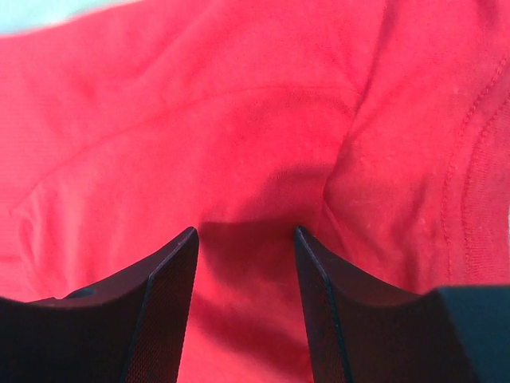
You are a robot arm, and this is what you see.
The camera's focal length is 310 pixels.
**Question:** How far forward must the end effector still travel before its fingertips draw even with the red cloth at (247,120)?
**Answer:** 3.6 cm

**Question:** What left-right shift would put the TCP in line with the red cloth at (247,120)?
**Answer:** right: 0.2 cm

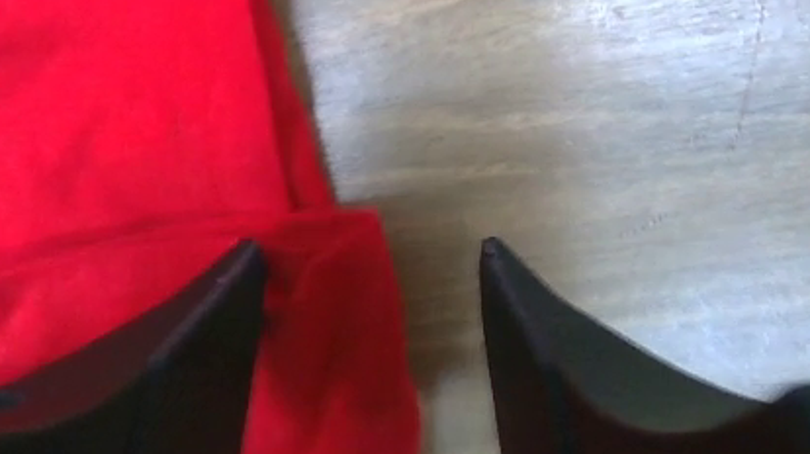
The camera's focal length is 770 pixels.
**Question:** How far forward must the end effector still travel before its fingertips draw even with the red cloth at (34,106)?
**Answer:** 3.2 cm

**Question:** What left-right shift would put the TCP in line with the red cloth at (34,106)?
**Answer:** left: 7.1 cm

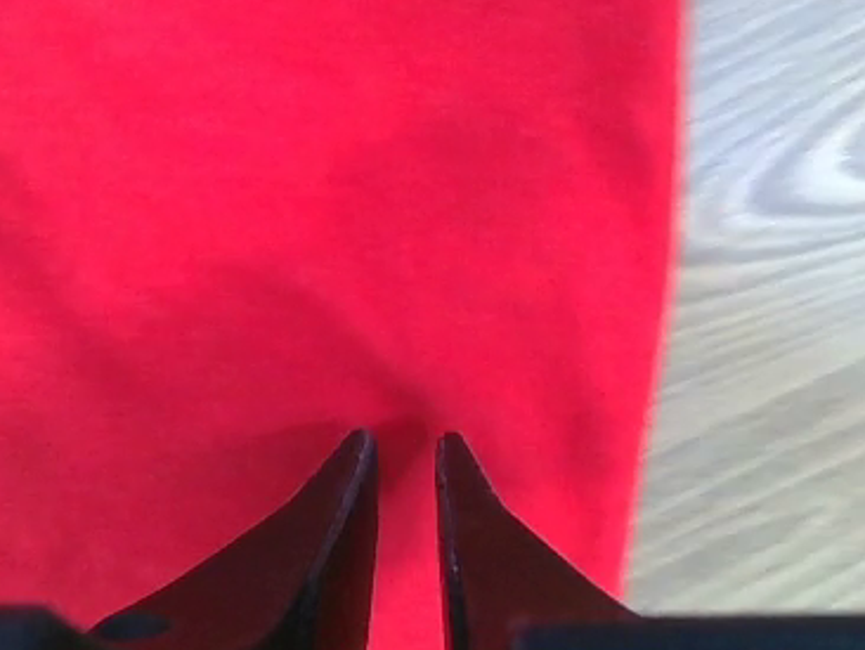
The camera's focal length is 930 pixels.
**Question:** How far forward must the end effector still travel before its fingertips draw even with the red cloth at (164,124)?
**Answer:** 2.8 cm

**Question:** What left-right shift would put the TCP in line with the red cloth at (164,124)?
**Answer:** left: 3.4 cm

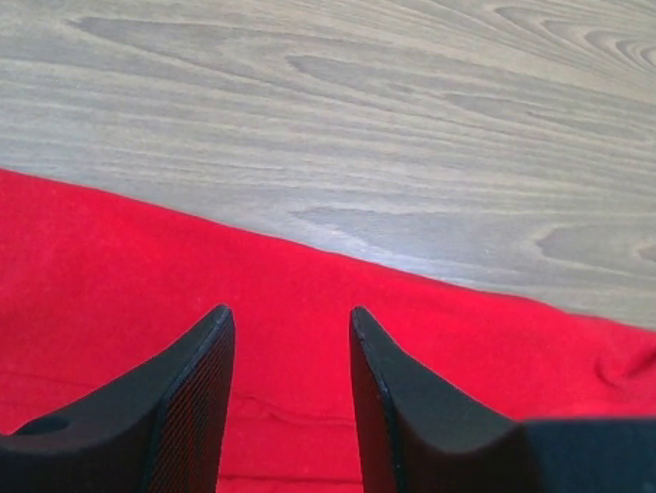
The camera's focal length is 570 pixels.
**Question:** How far forward must the end effector still travel before its fingertips draw even with the cloth at (16,290)?
**Answer:** 7.7 cm

**Question:** What left-right shift would put the TCP in line with the cloth at (16,290)?
**Answer:** left: 13.6 cm

